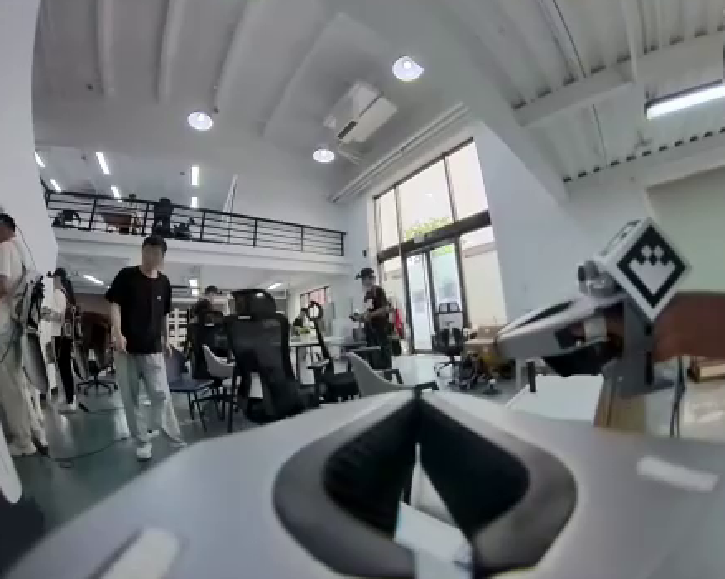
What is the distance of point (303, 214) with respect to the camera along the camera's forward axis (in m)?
7.102

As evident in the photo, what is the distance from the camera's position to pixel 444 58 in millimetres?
1069

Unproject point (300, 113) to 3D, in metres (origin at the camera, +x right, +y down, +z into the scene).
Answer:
(-1.703, -4.308, 5.417)

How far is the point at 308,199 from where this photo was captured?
23.517 feet

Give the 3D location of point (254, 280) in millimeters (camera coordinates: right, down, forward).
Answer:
(-3263, -243, 7452)

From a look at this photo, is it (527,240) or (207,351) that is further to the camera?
(527,240)

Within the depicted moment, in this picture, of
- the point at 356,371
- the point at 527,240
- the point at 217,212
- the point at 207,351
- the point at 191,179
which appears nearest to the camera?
the point at 356,371

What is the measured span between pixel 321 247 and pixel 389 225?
2.087 metres

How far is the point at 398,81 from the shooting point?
4.397m

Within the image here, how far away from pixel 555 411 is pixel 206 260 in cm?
637.9

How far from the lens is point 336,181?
7613 millimetres

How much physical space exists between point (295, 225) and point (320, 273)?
58.89 inches

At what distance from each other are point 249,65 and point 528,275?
6.857 m

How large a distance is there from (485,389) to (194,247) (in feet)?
20.124

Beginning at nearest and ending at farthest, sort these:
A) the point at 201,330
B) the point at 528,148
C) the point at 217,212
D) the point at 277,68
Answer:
the point at 528,148, the point at 201,330, the point at 277,68, the point at 217,212

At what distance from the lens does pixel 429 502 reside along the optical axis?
42.99 inches

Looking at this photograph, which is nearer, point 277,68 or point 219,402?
point 219,402

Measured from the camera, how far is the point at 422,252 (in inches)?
220.55

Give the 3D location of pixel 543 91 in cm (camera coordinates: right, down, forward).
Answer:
(142.4, -164.5, 134.0)

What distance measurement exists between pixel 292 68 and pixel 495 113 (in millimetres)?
5121

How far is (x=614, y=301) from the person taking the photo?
14.5 cm

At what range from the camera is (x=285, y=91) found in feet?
15.245

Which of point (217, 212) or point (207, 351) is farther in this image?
point (217, 212)
